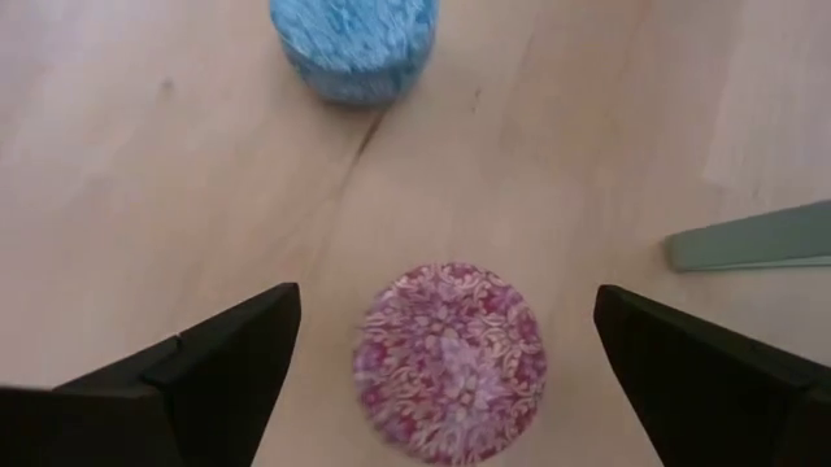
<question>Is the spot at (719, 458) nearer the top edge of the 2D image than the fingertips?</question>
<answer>No.</answer>
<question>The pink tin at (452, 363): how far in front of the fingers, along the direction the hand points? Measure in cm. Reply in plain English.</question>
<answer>About 1.2 cm along the axis.</answer>
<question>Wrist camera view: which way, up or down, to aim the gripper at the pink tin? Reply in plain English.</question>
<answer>Down in the wrist-cam view.</answer>
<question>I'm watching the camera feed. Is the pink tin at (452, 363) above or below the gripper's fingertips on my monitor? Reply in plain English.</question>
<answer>The pink tin at (452, 363) appears below the gripper's fingertips in the image.</answer>
